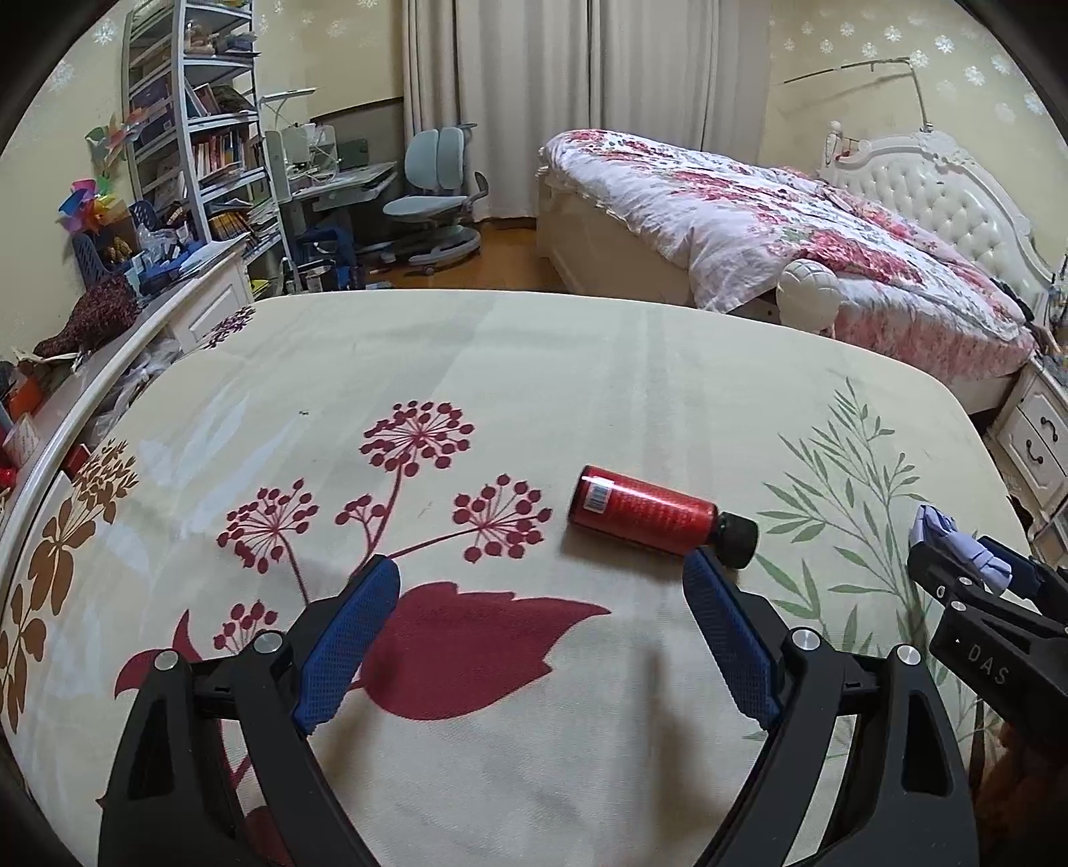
the red bottle near (625,507) physical width	0.8 inches
nearest to cam (the red bottle near (625,507)|the floral quilt near (728,221))	the red bottle
the cream floral cloth near (539,705) camera distance	4.3 inches
dist the floral quilt near (728,221) to the cream floral cloth near (539,705)	26.0 inches
